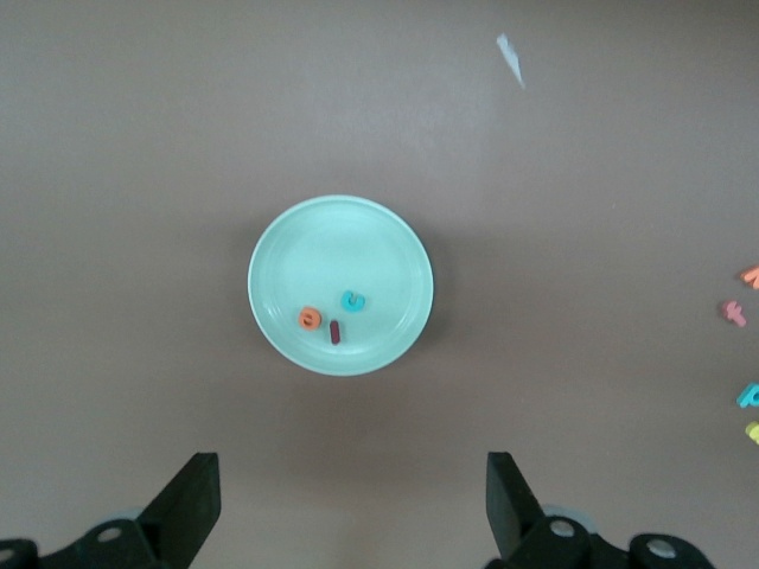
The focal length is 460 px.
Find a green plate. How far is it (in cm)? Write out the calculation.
Pixel: (330, 245)
Edge pixels: (248, 285), (433, 285)
Size in pixels = 433 - 248 = 185 px
Physical size ≈ 19.7 cm
Distance = focal length · physical size / size in pixels = 460 · 19.7 / 185 = 49.0 cm
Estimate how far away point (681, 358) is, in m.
0.533
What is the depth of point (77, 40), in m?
0.452
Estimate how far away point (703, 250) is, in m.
0.502
